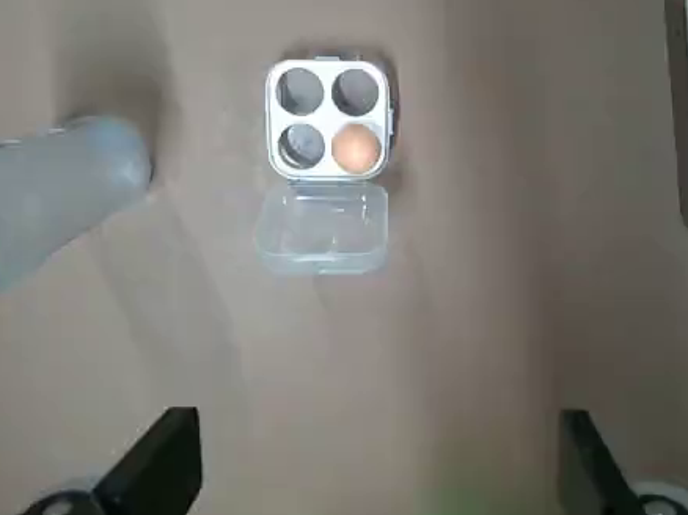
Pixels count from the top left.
Which direction along each gripper axis, and how far, to get the fingertips on the four-cell egg carton at (327, 121)?
(A) right 74mm, then up 88mm, then forward 383mm
(B) left 74mm, then up 88mm, then forward 383mm
(C) right 74mm, then down 88mm, then forward 383mm
(D) left 74mm, then down 88mm, then forward 383mm
B
